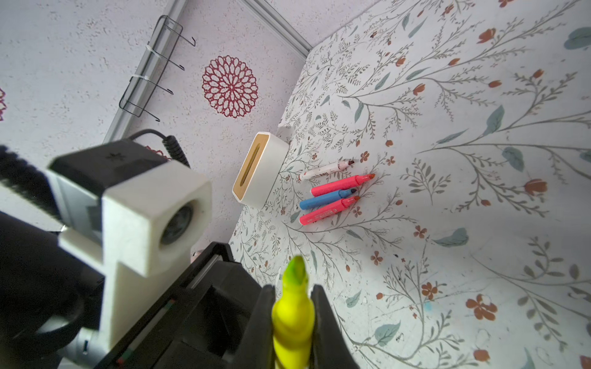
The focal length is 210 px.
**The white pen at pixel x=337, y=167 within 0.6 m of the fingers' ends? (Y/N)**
Y

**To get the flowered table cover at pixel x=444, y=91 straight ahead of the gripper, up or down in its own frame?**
up

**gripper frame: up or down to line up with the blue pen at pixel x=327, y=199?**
down

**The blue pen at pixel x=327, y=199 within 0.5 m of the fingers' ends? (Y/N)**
Y

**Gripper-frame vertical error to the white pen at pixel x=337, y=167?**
0.043 m down

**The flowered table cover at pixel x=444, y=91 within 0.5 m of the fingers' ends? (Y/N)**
Y

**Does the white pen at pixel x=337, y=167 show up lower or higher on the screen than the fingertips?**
higher

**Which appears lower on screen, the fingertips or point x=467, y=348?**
point x=467, y=348

